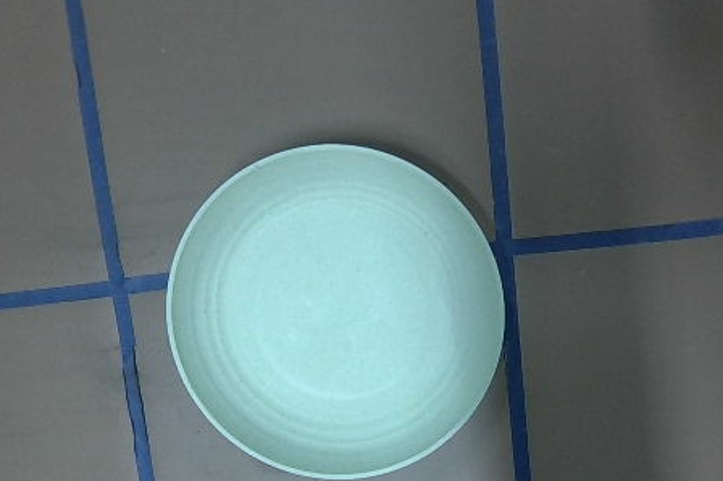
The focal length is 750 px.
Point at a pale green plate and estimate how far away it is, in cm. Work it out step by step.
Position in the image: (333, 309)
Opposite edges: (167, 311), (504, 311)
Apparent span = 504 - 167 = 337 px
Actual span ≈ 20.2 cm
Distance = focal length · actual span / apparent span = 750 · 20.2 / 337 = 45.0 cm
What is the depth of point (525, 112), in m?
0.449
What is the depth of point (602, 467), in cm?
48.0
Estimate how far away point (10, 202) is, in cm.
46.6
